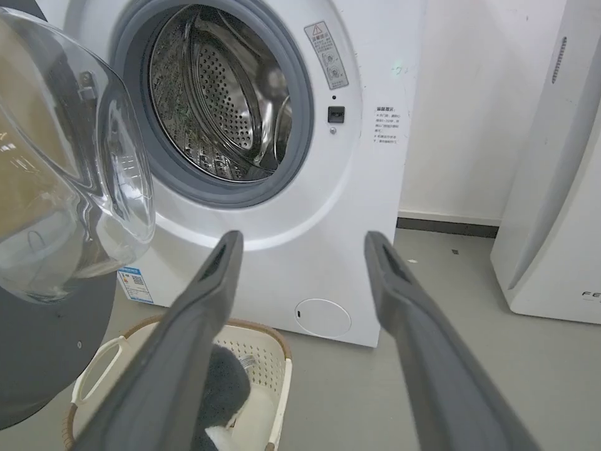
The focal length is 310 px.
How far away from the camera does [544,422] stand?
0.510m

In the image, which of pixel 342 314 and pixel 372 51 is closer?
pixel 372 51

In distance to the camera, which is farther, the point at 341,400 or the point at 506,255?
the point at 506,255

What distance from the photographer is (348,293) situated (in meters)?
0.560

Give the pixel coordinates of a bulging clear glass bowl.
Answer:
(23, 157)

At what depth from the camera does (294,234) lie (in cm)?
52.6

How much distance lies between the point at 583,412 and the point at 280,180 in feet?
2.183

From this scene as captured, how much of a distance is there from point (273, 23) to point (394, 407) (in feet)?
2.088

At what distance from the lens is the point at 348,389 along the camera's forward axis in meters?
0.582

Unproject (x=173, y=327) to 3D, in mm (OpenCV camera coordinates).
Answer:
(-30, 24, 73)

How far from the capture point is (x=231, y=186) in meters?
0.539

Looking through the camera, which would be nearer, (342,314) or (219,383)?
(219,383)

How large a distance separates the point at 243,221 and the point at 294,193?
0.378 feet

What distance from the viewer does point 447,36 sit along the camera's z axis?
2.403ft

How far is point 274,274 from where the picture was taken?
0.580 m

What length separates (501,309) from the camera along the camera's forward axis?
0.728 meters

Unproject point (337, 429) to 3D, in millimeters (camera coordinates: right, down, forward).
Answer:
(63, 348, 522)

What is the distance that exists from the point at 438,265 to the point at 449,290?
0.101m
